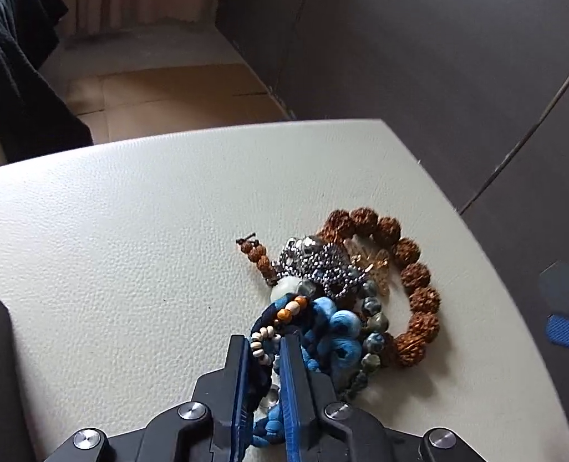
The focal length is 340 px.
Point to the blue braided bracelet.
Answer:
(329,332)

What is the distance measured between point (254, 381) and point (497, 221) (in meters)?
0.588

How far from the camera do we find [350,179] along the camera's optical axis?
0.243 metres

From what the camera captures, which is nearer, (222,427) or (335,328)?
(222,427)

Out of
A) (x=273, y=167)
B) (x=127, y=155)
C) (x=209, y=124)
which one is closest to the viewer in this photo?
(x=127, y=155)

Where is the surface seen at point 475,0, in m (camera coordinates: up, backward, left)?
(0.428, -0.447, -0.355)

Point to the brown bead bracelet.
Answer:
(412, 282)

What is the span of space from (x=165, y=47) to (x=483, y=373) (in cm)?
143.1

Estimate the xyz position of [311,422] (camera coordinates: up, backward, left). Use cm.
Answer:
(-4.6, -7.2, -0.7)

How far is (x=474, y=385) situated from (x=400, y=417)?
0.061 m

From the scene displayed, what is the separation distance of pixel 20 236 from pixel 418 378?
234 millimetres

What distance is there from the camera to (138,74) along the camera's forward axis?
1.022 meters

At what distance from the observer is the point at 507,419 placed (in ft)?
0.526

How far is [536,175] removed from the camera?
17.78 inches

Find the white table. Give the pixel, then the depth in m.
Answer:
(104,226), 0.167 m

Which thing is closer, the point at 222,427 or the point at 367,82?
the point at 222,427

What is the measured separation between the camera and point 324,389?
0.088 m

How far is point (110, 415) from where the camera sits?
11.4cm

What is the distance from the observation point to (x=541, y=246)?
46.1 cm

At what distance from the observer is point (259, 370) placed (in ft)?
0.377
